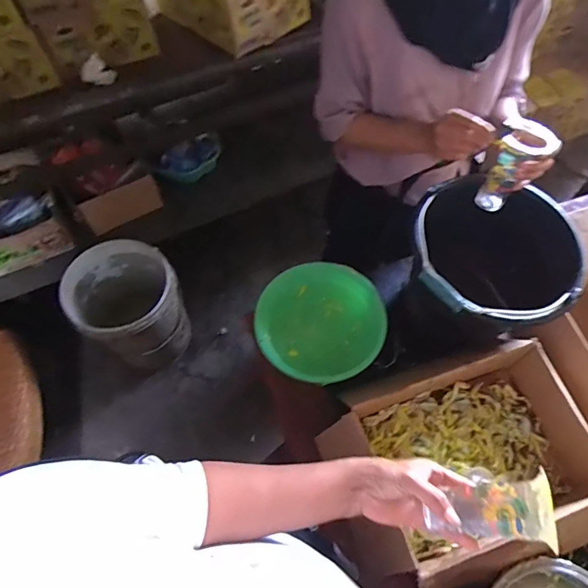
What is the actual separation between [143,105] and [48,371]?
0.86 metres

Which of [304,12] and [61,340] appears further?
[61,340]

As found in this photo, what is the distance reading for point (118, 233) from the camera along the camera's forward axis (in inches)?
57.84

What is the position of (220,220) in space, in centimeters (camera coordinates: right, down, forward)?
(-26.7, -26.7, 164.2)

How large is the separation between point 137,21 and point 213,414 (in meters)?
1.19

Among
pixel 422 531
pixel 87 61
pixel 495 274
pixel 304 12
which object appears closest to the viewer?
pixel 422 531

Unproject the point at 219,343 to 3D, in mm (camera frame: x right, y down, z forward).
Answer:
(-262, 182, 1564)

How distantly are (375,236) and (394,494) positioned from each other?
72.5cm

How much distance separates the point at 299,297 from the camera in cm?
81.8

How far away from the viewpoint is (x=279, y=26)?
1144mm

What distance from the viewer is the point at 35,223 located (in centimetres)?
127.8

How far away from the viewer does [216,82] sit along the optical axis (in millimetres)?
1196

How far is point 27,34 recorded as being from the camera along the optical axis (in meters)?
0.98

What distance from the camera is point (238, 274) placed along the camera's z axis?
5.614ft

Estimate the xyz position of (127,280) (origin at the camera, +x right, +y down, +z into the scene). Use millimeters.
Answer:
(-527, -39, 1427)

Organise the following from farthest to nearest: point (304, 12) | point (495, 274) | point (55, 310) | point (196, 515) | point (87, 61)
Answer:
point (55, 310)
point (304, 12)
point (87, 61)
point (495, 274)
point (196, 515)

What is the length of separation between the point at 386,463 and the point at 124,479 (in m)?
0.26

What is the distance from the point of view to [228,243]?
5.489 ft

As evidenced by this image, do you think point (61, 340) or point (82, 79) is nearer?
point (82, 79)

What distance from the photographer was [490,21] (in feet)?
2.15

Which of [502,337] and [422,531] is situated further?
[502,337]

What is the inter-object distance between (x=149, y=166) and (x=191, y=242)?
0.31 meters

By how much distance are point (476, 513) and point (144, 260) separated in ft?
4.04
